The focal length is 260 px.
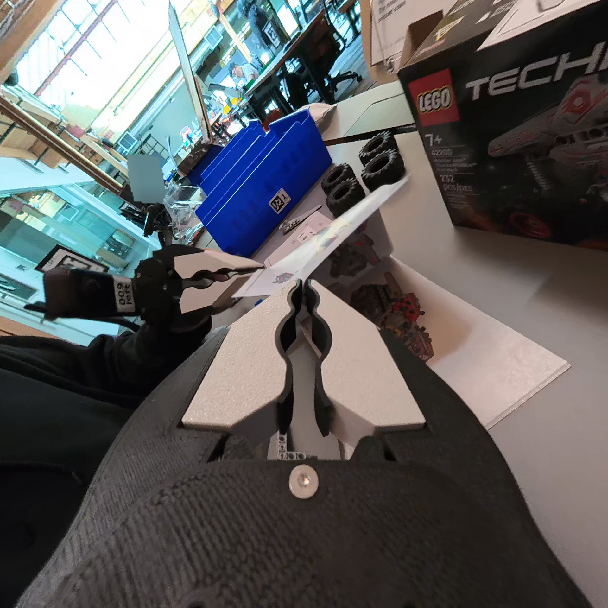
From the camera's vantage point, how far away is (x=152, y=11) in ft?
13.842

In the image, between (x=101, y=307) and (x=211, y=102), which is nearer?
(x=101, y=307)

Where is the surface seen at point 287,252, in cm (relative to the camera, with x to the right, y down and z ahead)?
(-2.8, -8.6, 42.5)

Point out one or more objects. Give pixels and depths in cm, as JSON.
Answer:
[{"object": "blue plastic bin", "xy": [263, 184], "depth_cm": 46.7}, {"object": "lifted page", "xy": [332, 237], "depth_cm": 15.6}]

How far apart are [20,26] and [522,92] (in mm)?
5850

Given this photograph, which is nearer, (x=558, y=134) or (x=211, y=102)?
(x=558, y=134)

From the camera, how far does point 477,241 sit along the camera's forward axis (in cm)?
22.3

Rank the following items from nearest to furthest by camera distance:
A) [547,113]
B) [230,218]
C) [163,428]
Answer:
[163,428]
[547,113]
[230,218]

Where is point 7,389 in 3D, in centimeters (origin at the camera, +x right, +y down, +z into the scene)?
(-34.1, 9.8, 29.4)

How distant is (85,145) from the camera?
4.816 meters

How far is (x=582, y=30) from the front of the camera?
0.097 meters

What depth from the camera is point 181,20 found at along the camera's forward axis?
14.072 feet

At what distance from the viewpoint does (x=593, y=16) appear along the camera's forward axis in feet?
0.305

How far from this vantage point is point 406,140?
384mm

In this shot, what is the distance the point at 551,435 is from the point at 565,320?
0.070 metres

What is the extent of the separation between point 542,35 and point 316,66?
3.902 m

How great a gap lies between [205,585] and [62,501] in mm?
326

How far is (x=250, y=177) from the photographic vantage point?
45.2cm
